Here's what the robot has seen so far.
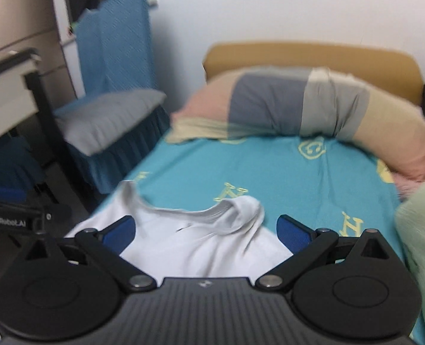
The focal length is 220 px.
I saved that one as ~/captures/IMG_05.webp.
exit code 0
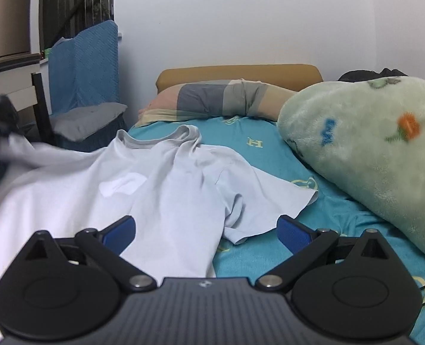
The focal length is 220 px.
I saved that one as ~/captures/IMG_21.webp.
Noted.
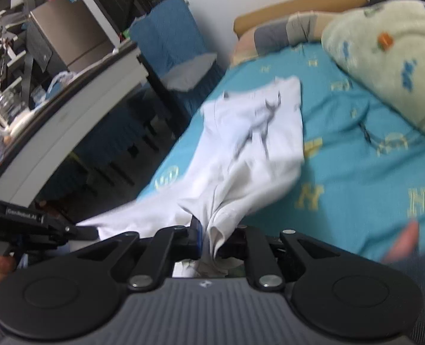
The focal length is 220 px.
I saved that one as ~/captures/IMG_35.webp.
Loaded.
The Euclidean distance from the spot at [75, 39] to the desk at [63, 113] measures 142 cm.
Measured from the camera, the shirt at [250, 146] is 46 cm away.
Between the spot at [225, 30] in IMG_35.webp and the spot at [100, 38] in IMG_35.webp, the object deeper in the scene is the spot at [100, 38] in IMG_35.webp.
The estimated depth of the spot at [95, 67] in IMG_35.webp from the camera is 79 cm.
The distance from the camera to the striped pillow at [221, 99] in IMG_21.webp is 74 cm.
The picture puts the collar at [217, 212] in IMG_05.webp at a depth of 28 cm.
